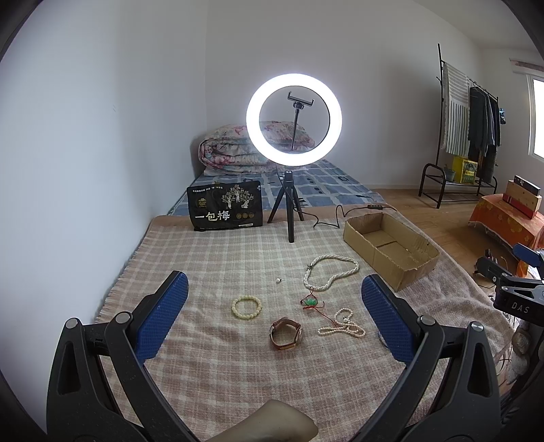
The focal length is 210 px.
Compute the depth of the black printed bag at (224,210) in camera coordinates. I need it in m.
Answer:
The camera is 0.641 m from the black printed bag at (224,210).
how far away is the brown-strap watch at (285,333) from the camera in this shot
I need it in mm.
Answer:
It's roughly 327 mm from the lens.
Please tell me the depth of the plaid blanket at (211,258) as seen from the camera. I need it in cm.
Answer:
Close to 52.4 cm.
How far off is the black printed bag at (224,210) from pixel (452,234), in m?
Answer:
I get 1.574 m.
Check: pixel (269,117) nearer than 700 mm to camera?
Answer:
No.
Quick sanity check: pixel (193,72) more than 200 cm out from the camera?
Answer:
No.
